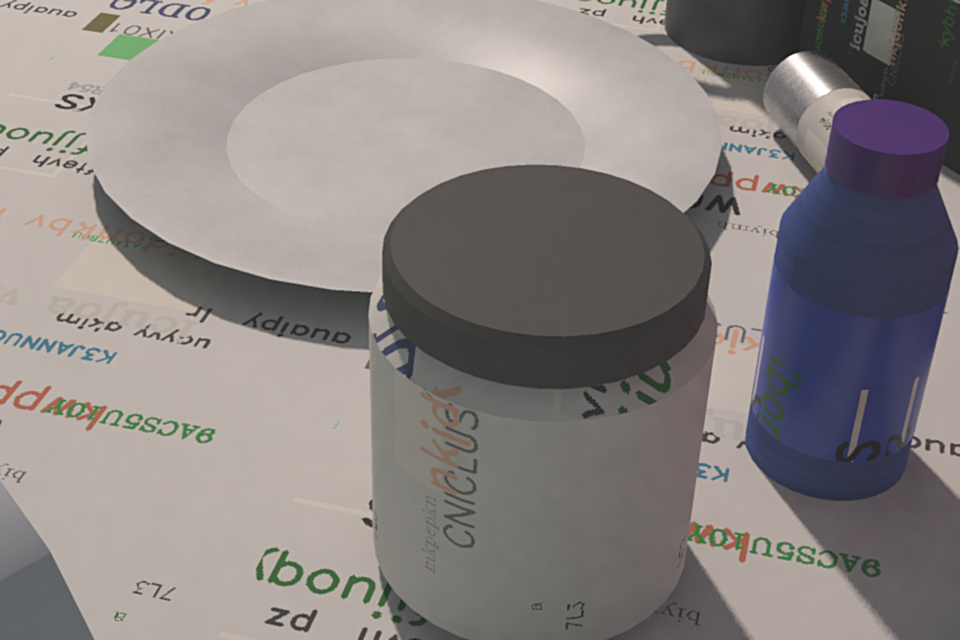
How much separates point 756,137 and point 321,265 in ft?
0.668

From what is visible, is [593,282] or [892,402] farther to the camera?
[892,402]

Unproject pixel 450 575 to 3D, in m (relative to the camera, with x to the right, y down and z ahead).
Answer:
(-0.007, 0.064, 0.389)

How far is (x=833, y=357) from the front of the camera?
16.74 inches

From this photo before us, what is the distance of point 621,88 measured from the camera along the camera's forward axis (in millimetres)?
637

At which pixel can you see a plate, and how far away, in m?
(378, 122), 0.623 m

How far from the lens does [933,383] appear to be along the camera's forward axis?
1.641 feet

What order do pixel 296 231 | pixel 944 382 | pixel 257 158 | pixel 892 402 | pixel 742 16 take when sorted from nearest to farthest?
pixel 892 402, pixel 944 382, pixel 296 231, pixel 257 158, pixel 742 16

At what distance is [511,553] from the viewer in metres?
0.377

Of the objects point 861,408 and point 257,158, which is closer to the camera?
point 861,408

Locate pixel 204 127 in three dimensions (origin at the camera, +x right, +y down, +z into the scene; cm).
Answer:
(-10.8, -7.5, 61.0)

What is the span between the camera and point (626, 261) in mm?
370

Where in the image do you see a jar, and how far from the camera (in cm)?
(538, 401), 35.3 cm

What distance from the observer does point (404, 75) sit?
0.656 meters

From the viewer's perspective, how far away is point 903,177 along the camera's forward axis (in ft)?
1.314

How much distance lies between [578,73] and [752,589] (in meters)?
0.289

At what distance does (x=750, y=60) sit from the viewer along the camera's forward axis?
68.0cm

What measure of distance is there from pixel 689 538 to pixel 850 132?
0.398 ft

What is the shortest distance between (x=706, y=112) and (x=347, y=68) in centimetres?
15.4
